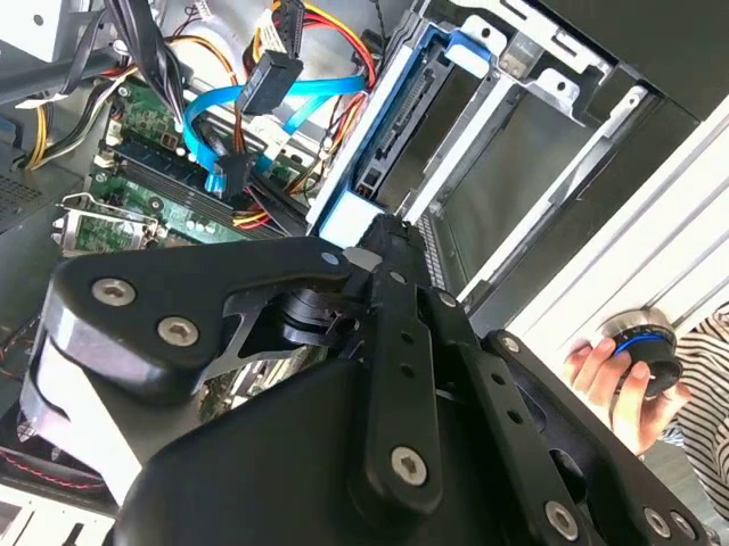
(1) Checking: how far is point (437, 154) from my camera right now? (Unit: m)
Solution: About 0.191 metres
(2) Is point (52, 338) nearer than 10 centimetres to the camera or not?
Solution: Yes
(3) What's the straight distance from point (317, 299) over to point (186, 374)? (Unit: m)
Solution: About 0.046 metres
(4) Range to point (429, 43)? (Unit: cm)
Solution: About 17.6 centimetres
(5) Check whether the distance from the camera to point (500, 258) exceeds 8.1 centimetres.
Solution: Yes
